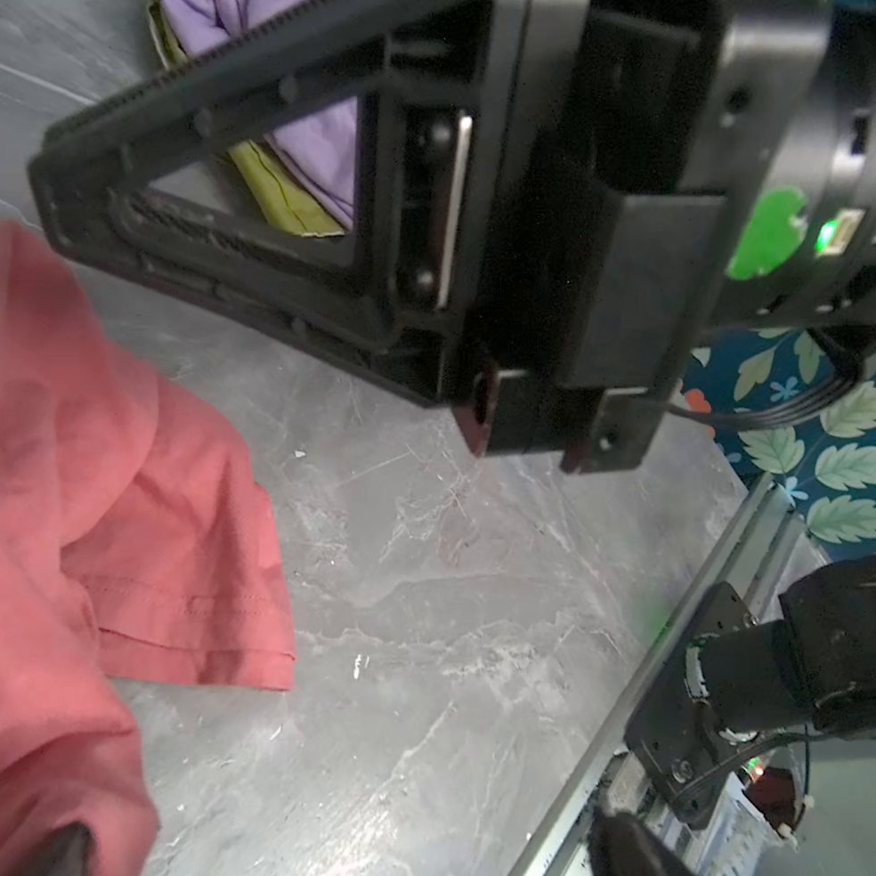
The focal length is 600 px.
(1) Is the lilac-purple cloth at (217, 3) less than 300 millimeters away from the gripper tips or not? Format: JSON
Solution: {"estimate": false}
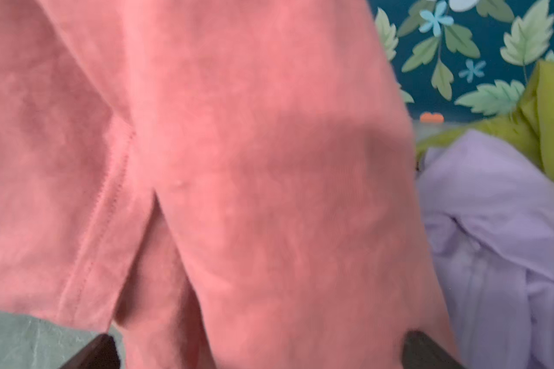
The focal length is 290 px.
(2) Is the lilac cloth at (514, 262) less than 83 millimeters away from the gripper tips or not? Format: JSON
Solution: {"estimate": false}
